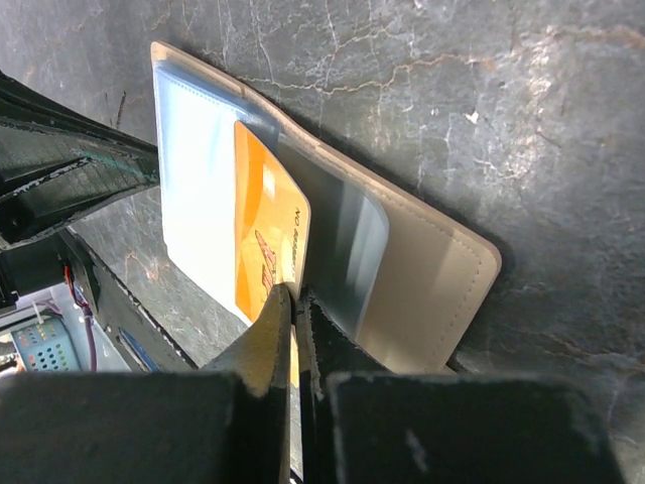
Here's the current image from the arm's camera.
depth reading for the surface at (x=128, y=50) - 21.1 centimetres.
depth reading for the surface at (x=424, y=277) - 11.4 centimetres.
the surface at (x=103, y=211) farther than the wallet at (x=429, y=282) by - 22.9 centimetres.
distance from camera to the surface at (x=85, y=445) - 3.0 centimetres.
